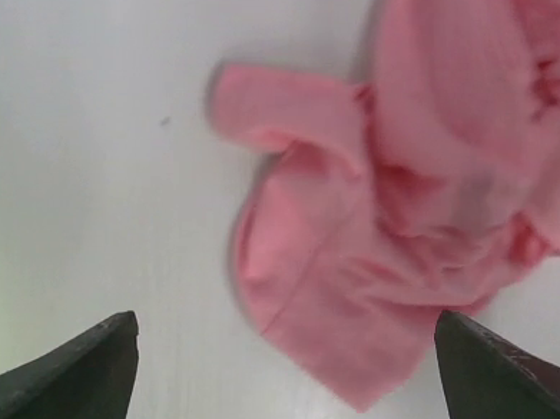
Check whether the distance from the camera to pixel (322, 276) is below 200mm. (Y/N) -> N
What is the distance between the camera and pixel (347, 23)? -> Approximately 363mm.
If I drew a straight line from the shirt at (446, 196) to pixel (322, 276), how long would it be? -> Somewhere around 94mm.
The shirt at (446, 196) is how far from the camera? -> Its depth is about 354mm.
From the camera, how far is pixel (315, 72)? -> I'd say 358mm.
